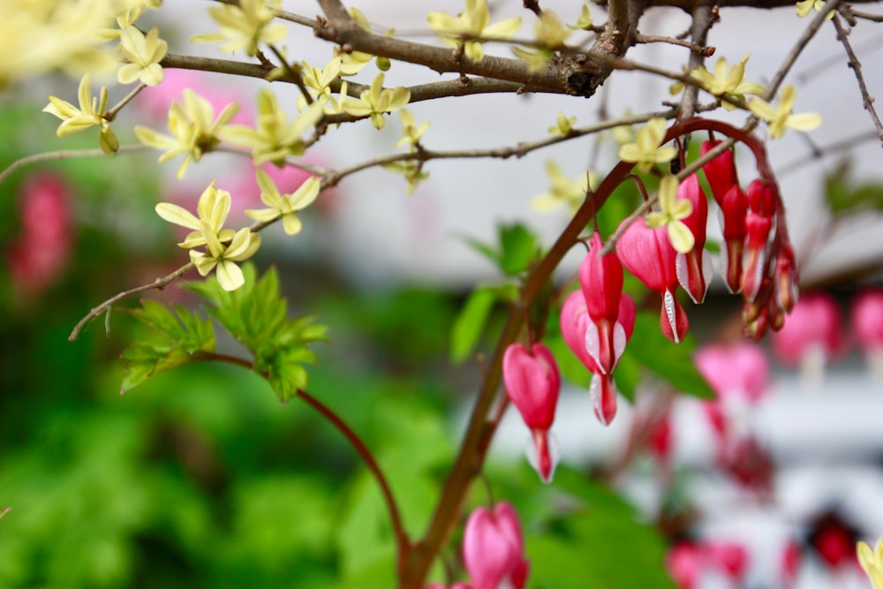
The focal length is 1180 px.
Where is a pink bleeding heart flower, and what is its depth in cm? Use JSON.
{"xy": [602, 305], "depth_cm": 23.0}
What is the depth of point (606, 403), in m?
0.237
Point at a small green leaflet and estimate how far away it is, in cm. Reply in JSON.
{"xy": [242, 324], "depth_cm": 27.5}
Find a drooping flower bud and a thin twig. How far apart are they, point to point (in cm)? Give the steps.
Drooping flower bud: pixel (534, 398), depth ≈ 24.9 cm
Thin twig: pixel (129, 293), depth ≈ 23.3 cm
Gap across the image ≈ 8.5 cm
Depth gap = 24.9 - 23.3 = 1.6 cm
Total distance = √(gap across the image² + depth gap²) = √(8.5² + 1.6²) = 8.6 cm
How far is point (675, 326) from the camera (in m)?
0.227
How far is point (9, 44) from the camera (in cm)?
16.5
